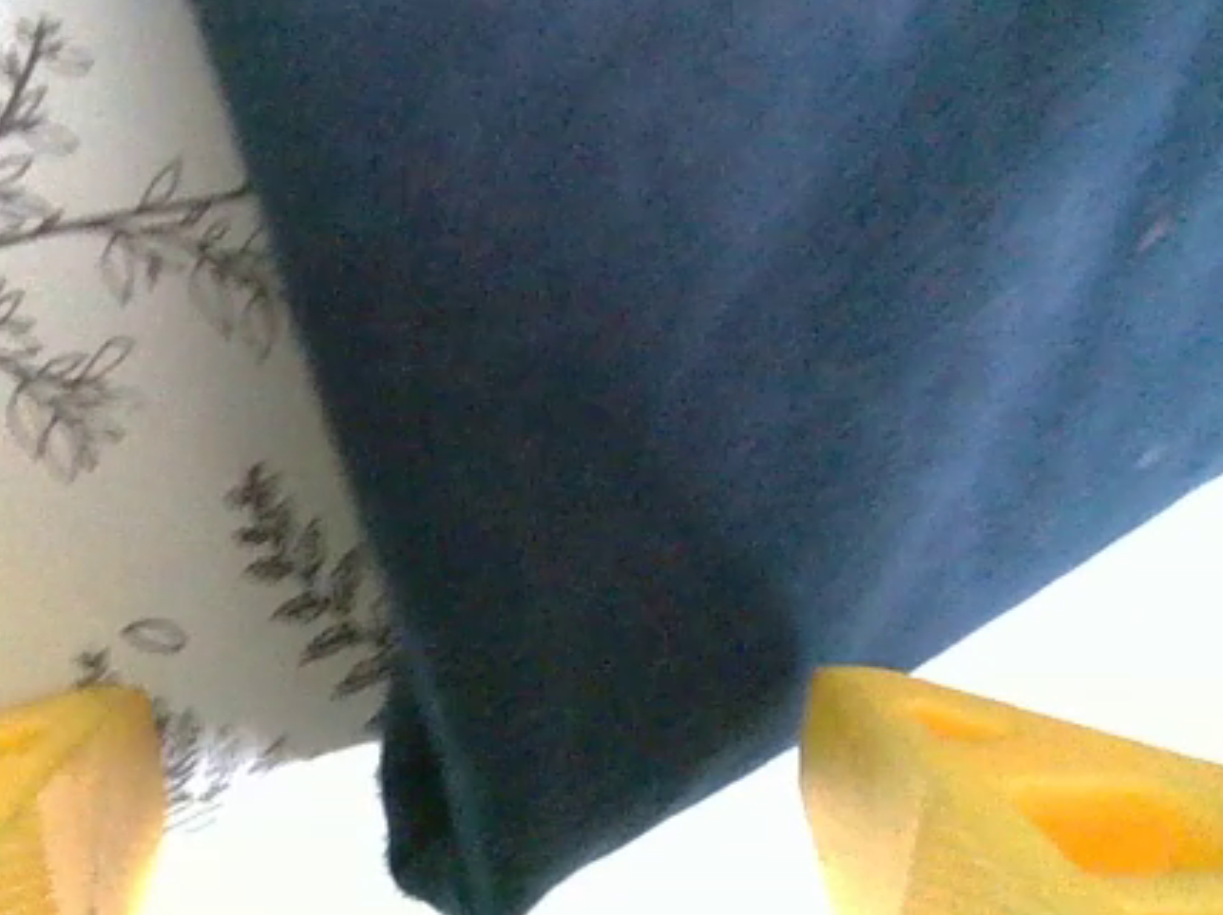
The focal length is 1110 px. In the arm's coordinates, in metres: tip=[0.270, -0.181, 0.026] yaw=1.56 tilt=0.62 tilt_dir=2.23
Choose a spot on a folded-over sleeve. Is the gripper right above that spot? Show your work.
Folded-over sleeve: at (785, 58)
Where the gripper would land: (434, 687)
Error right in the image ≈ 0.039 m
Error up in the image ≈ 0.058 m
Image right, in the arm's axes = (cos(yaw), sin(yaw)) = (cos(1.56), sin(1.56)) = (0.011, 1.000)
Image up, in the arm's axes = (-sin(yaw), cos(yaw)) = (-1.000, 0.011)
Move = error right * image right + error up * image up = 0.039 * (0.011, 1.000) + 0.058 * (-1.000, 0.011) = (-0.058, 0.040) m
Goal = tip + move = (0.270, -0.181) + (-0.058, 0.040) = (0.212, -0.141) m
Length of the move = sqrt((-0.058)^2 + 0.040^2) = 0.070 m
Lined up (within 0.02 m)? 0.070 >= 0.02, so no
